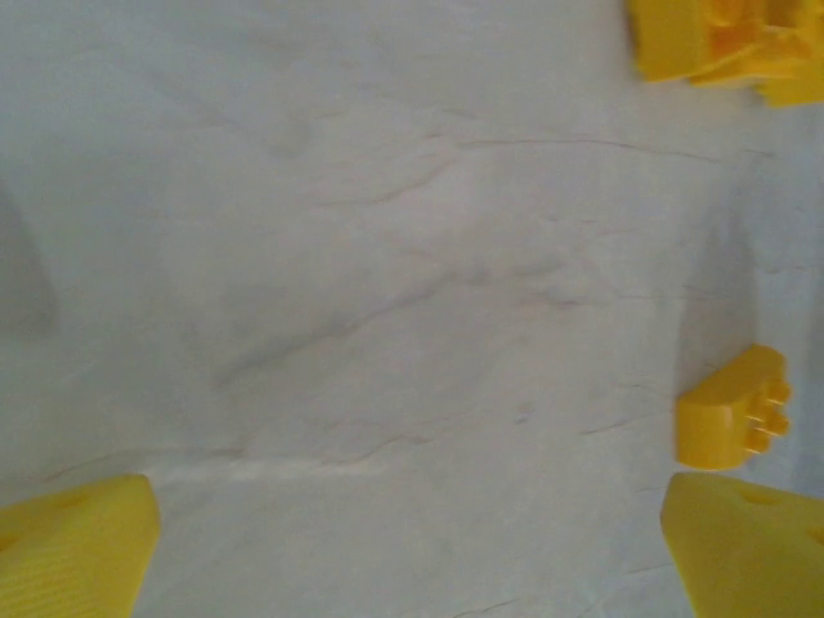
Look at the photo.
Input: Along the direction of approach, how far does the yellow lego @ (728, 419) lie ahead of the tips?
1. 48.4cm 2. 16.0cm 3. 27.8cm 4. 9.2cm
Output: 4
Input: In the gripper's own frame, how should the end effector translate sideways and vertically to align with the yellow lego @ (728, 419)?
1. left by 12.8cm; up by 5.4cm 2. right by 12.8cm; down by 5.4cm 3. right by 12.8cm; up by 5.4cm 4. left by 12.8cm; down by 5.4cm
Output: 2
